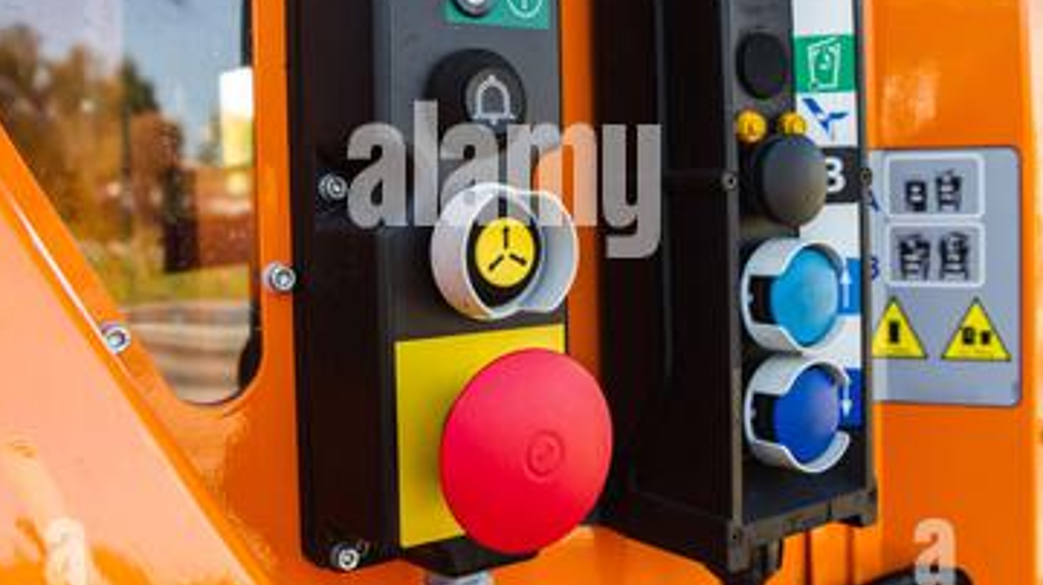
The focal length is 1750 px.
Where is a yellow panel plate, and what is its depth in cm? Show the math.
Pixel: (430, 415)
Edge pixels: (401, 543), (476, 334)
Span in pixels = √((476 - 401)² + (543 - 334)²) = 222 px
Physical span ≈ 8.6 cm
Distance = focal length × physical span / span in pixels = 1750 × 8.6 / 222 = 67.8 cm
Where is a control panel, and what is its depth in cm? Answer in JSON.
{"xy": [433, 189], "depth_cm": 67.9}
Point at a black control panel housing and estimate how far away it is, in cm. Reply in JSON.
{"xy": [357, 85], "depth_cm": 68.1}
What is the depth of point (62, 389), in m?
0.545
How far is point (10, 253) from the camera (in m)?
0.547
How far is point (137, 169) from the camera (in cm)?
74.3
